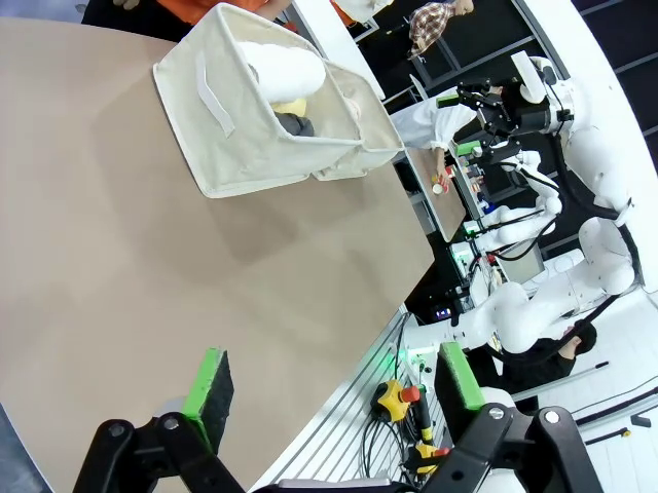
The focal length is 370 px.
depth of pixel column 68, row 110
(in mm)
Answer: 307 millimeters
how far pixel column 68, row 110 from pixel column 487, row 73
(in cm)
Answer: 435.7 centimeters
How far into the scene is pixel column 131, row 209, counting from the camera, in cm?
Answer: 34.7 centimeters
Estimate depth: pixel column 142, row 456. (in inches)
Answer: 3.2 inches
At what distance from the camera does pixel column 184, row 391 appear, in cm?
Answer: 32.1 centimeters
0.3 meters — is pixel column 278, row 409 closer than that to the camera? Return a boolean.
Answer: false
